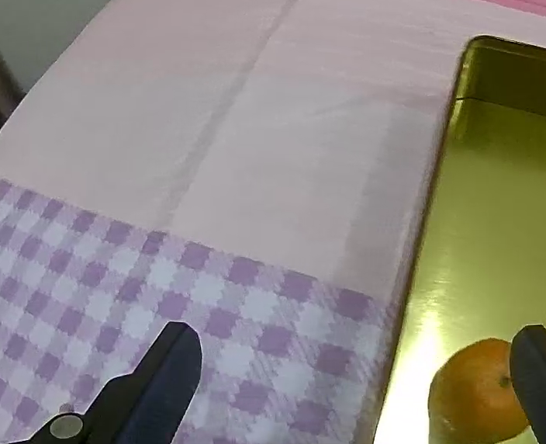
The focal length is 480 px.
Point (x=205, y=374) is how far from the camera?
Answer: 7.8 inches
Give the depth of point (x=62, y=400) relative to the camera.
Answer: 7.9 inches
Work out how far point (x=431, y=274) is from the camera's viewpoint.
Answer: 8.0 inches
Which has the larger distance to the camera, point (x=408, y=33) or point (x=290, y=324)?
Answer: Point (x=408, y=33)
How far does the camera sit from point (x=61, y=324)?
Answer: 8.7 inches
Need depth of point (x=454, y=19) from the camera.
Answer: 11.6 inches
Report the point-to-point distance between point (x=408, y=33) and point (x=205, y=374).
Answer: 9.6 inches
